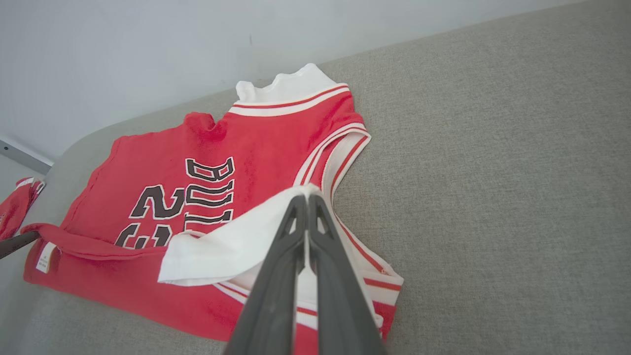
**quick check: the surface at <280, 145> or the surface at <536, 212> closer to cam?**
surface at <536, 212>

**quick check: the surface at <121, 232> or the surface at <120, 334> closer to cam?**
surface at <120, 334>

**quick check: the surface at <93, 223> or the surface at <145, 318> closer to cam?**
surface at <145, 318>

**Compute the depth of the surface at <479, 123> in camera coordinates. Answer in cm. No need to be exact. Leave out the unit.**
20

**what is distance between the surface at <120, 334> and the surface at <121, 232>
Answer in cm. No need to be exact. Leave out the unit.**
11

